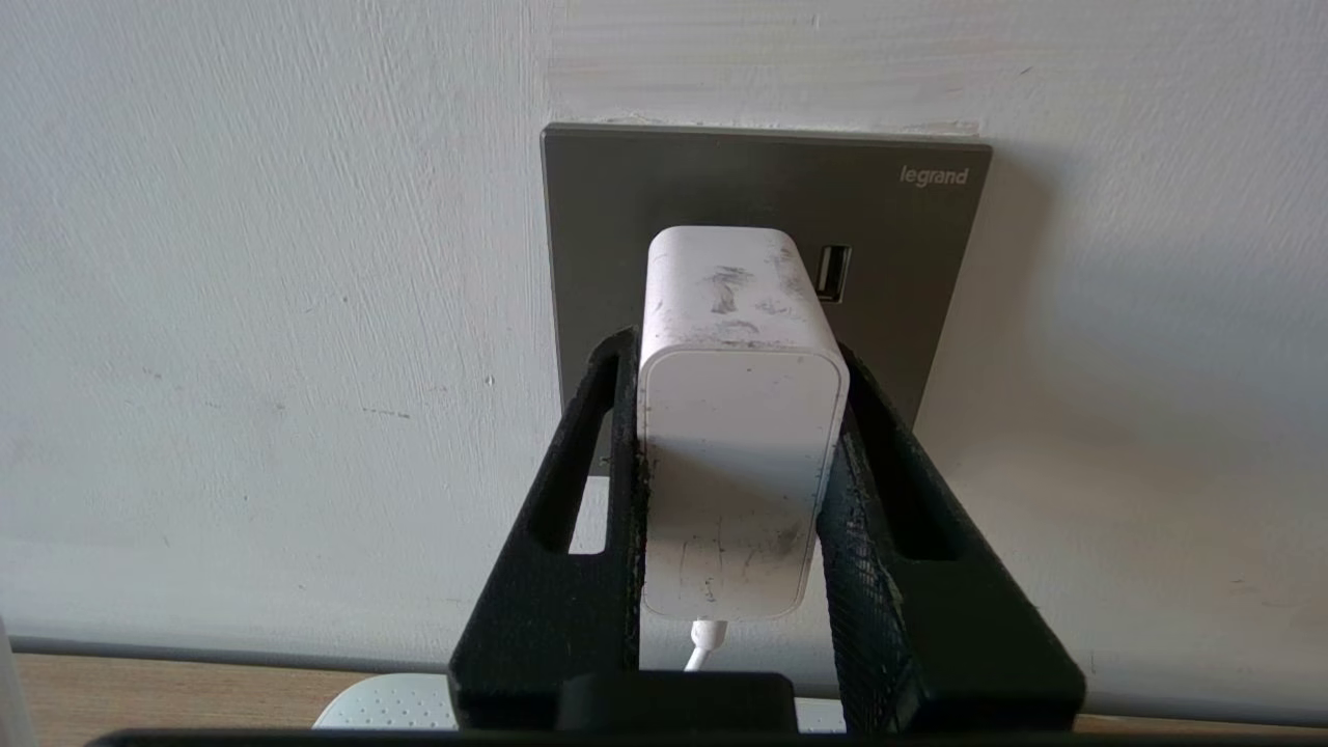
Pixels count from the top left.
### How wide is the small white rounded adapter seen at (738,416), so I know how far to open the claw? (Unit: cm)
Approximately 2.9 centimeters.

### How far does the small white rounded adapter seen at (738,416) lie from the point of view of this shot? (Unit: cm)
Estimated at 9.8 centimeters.

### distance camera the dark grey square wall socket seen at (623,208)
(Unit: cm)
The camera is 14.3 centimeters from the dark grey square wall socket seen at (623,208).

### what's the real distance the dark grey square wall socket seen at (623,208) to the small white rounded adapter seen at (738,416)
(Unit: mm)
~64 millimeters

